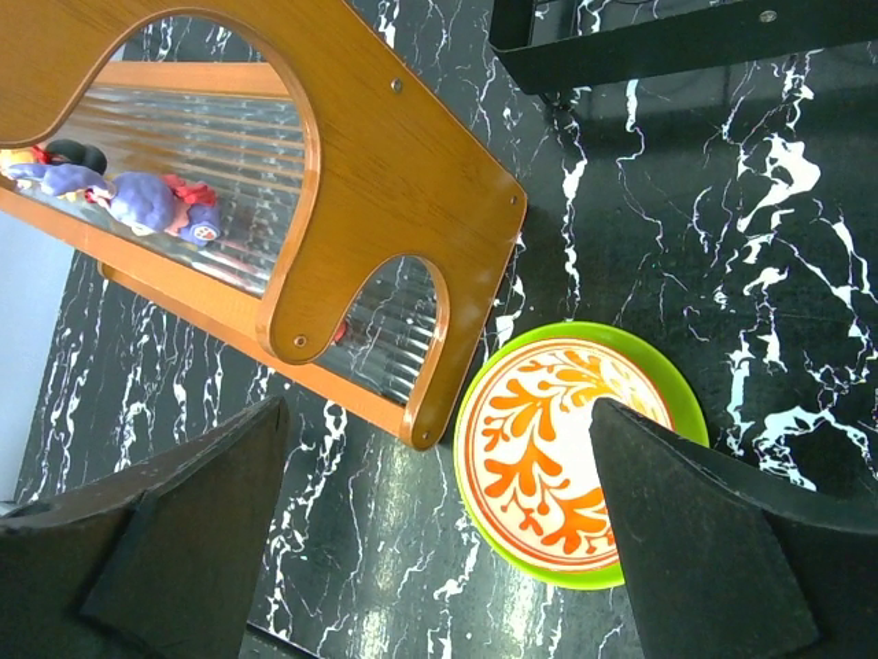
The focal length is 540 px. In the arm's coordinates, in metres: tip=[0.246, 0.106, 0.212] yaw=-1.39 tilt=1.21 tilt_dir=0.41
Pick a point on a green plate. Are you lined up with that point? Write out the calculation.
Green plate: pixel (648, 353)
Spot straight below the gripper: (623, 445)
Offset right in the picture ≈ 0.024 m
Offset up in the picture ≈ 0.046 m
Picture right, in the arm's axes = (cos(yaw), sin(yaw)) = (cos(-1.39), sin(-1.39)) = (0.180, -0.984)
Picture up, in the arm's axes = (-sin(yaw), cos(yaw)) = (0.984, 0.180)
Move = offset right · picture right + offset up · picture up = 0.024 · (0.180, -0.984) + 0.046 · (0.984, 0.180) = (0.050, -0.015) m
New position = tip + move = (0.246, 0.106) + (0.050, -0.015) = (0.296, 0.091) m
Length of the move = √(0.050² + (-0.015)²) = 0.052 m
Lined up (within 0.02 m)? 0.052 ≥ 0.02, so no
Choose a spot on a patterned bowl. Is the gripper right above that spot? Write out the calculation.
Patterned bowl: pixel (528, 483)
Spot straight below the gripper: (623, 445)
Offset right in the picture ≈ -0.049 m
Offset up in the picture ≈ -0.022 m
Picture right, in the arm's axes = (cos(yaw), sin(yaw)) = (cos(-1.39), sin(-1.39)) = (0.180, -0.984)
Picture up, in the arm's axes = (-sin(yaw), cos(yaw)) = (0.984, 0.180)
Move = offset right · picture right + offset up · picture up = -0.049 · (0.180, -0.984) + (-0.022) · (0.984, 0.180) = (-0.030, 0.044) m
New position = tip + move = (0.246, 0.106) + (-0.030, 0.044) = (0.216, 0.150) m
Length of the move = √((-0.030)² + 0.044²) = 0.053 m
Lined up (within 0.02 m)? 0.053 ≥ 0.02, so no
